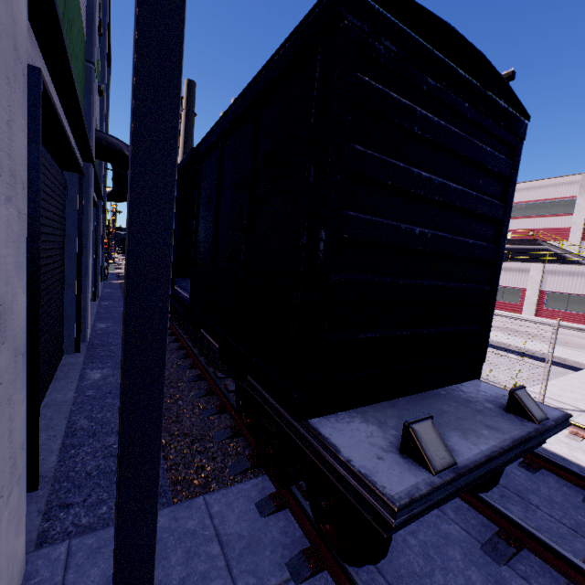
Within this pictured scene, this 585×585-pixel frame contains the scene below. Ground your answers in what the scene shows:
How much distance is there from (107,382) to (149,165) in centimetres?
658

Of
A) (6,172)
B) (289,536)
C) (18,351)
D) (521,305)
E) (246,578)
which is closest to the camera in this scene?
(6,172)

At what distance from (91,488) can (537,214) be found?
44.8 meters

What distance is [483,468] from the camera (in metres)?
2.26

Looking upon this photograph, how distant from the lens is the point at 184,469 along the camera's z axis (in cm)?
397

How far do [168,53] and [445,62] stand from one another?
2.77 metres

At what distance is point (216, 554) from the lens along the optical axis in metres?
2.78

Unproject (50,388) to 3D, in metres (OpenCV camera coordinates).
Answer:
(-4.72, 1.87, 5.71)

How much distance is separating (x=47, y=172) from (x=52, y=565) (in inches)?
218

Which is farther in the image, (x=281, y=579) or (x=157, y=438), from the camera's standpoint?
(x=281, y=579)

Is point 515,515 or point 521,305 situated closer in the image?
point 515,515

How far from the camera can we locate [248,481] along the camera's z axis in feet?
12.2

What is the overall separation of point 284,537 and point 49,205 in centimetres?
637

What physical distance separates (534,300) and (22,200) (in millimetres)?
34992

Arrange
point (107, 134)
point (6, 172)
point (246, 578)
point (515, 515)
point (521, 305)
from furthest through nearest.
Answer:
point (521, 305) > point (107, 134) > point (515, 515) > point (246, 578) > point (6, 172)

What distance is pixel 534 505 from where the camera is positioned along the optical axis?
12.5 ft

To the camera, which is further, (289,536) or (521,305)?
(521,305)

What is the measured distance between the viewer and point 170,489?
3658mm

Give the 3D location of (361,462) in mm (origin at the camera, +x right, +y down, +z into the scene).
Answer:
(483, 1194, 2049)

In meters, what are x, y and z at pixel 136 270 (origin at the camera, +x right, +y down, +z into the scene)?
(-0.67, -0.10, 1.25)

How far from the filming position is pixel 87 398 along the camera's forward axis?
5.56 metres

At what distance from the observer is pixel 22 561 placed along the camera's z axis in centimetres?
240

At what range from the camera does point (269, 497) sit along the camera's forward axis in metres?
3.44
